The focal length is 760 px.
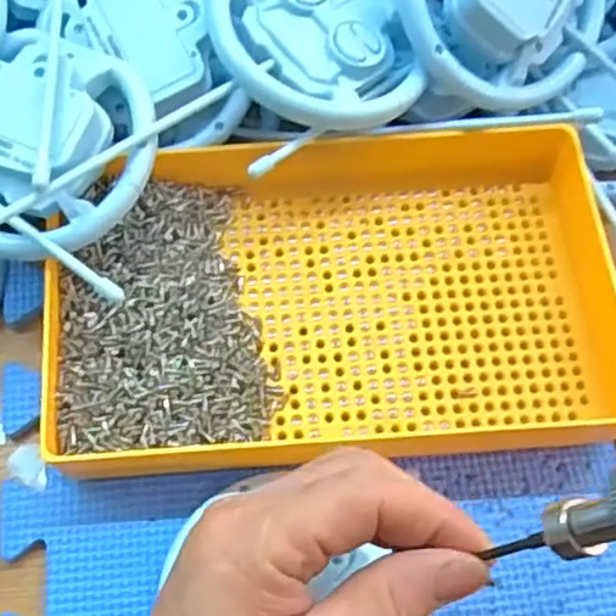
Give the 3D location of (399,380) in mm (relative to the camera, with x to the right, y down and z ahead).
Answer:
(40, 33, 341)

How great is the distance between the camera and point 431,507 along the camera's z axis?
208 millimetres

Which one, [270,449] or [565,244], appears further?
[565,244]

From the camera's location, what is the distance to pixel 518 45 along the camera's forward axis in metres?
0.363

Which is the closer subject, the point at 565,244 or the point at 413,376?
the point at 413,376

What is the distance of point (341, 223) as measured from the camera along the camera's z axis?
0.379 meters

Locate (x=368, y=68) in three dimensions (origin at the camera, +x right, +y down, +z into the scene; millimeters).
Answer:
(26, -105, 362)

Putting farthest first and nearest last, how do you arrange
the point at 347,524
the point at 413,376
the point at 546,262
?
the point at 546,262 > the point at 413,376 > the point at 347,524

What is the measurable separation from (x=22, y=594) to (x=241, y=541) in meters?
0.162

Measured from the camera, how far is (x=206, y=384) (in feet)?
1.053

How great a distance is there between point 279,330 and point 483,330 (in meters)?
0.093

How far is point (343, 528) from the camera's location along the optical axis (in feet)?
0.655

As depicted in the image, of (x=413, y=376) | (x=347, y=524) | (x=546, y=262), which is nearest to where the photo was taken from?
(x=347, y=524)

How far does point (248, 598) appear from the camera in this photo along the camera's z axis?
18.9 centimetres

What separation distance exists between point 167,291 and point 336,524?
16.8 centimetres

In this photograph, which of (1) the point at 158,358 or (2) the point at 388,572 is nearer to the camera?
(2) the point at 388,572

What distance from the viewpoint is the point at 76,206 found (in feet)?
1.044

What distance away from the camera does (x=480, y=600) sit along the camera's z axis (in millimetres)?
306

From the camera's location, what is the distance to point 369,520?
0.202 meters

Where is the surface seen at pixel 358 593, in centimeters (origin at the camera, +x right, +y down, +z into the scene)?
(1.4, 7.8, 20.2)

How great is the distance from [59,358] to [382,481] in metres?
0.169

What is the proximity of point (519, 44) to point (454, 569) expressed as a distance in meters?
0.247

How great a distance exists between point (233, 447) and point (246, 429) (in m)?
0.010
